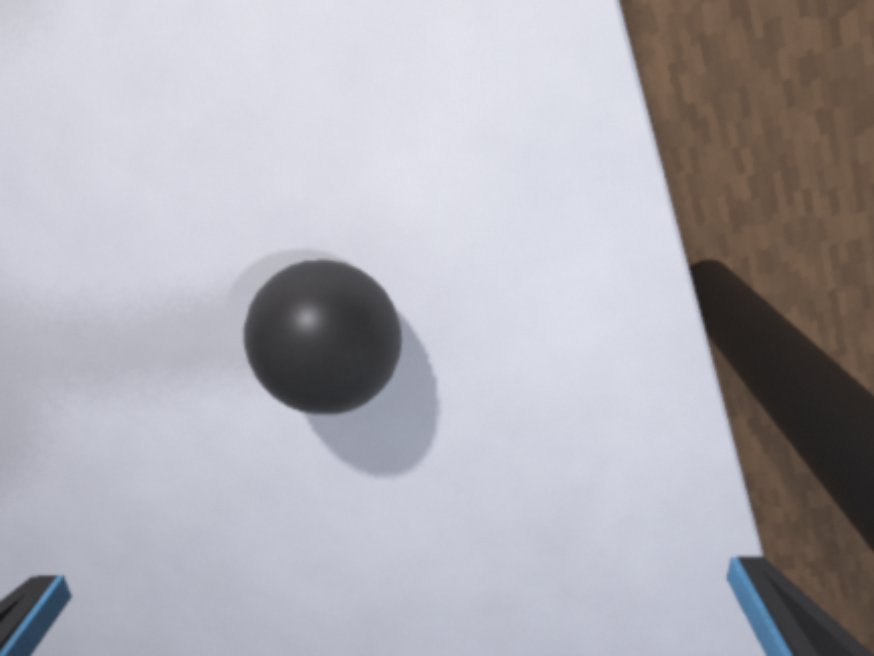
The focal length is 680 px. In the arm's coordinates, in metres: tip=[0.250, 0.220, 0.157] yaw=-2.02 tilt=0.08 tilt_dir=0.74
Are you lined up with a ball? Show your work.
Ball: pixel (321, 338)
Going straight down, the gripper lands at: (473, 228)
Error right in the image ≈ -0.058 m
Error up in the image ≈ -0.029 m
Image right, in the arm's axes = (cos(yaw), sin(yaw)) = (cos(-2.02), sin(-2.02)) = (-0.434, -0.901)
Image up, in the arm's axes = (-sin(yaw), cos(yaw)) = (0.901, -0.434)
Move = error right · image right + error up · image up = -0.058 · (-0.434, -0.901) + (-0.029) · (0.901, -0.434) = (-0.001, 0.065) m
Goal = tip + move = (0.250, 0.220) + (-0.001, 0.065) = (0.249, 0.285) m
Distance to move = √((-0.001)² + 0.065²) = 0.065 m
Lined up (within 0.02 m)? 0.065 ≥ 0.02, so no
